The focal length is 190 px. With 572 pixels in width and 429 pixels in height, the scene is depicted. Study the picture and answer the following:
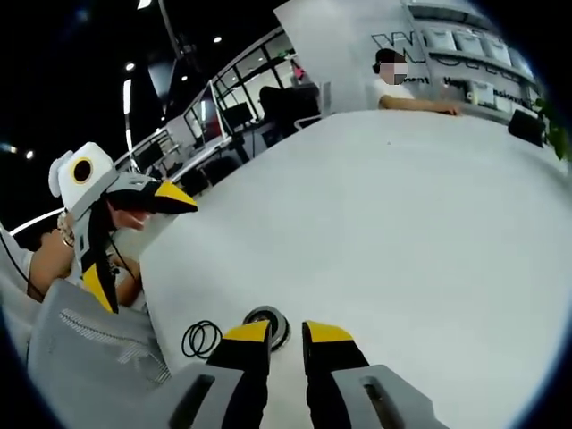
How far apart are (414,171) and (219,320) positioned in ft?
1.23

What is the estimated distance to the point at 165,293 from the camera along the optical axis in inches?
9.93

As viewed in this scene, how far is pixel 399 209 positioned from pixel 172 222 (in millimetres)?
555

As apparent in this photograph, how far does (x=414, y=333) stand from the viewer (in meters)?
0.11

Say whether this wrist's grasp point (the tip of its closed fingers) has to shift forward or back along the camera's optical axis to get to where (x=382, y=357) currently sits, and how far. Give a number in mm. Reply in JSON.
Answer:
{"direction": "back", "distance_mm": 19}

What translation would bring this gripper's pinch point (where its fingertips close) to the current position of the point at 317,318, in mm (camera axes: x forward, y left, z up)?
(30, -23, -20)

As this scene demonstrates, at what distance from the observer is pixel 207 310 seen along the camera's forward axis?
7.93 inches

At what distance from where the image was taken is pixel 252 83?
9.268 feet

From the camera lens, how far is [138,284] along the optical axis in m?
0.49

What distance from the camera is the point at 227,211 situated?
1.287ft

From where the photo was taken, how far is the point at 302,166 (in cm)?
43.6

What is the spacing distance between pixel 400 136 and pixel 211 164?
229.3 cm

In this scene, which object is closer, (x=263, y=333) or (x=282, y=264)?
(x=263, y=333)

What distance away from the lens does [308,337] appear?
8.5 cm

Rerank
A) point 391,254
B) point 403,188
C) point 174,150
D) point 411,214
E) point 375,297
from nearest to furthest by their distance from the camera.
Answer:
point 375,297 → point 391,254 → point 411,214 → point 403,188 → point 174,150

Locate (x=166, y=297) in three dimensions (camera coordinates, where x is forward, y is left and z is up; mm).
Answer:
(246, 195, -112)

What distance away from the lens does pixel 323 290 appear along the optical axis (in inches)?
6.90

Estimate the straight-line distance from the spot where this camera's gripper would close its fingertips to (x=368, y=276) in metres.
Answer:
0.09

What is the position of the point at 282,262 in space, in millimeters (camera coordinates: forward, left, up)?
(224, 6, -41)

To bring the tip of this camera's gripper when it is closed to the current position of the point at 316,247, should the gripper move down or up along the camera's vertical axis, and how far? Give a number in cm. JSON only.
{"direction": "up", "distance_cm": 3.9}

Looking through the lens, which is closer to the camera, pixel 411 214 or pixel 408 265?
pixel 408 265

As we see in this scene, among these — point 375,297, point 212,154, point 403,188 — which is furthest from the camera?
point 212,154

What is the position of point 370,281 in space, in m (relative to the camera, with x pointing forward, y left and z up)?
(0.164, -0.079, -0.051)

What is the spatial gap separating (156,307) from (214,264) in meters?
0.13

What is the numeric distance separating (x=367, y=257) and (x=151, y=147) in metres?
3.60

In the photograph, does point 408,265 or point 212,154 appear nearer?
point 408,265

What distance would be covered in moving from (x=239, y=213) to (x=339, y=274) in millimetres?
243
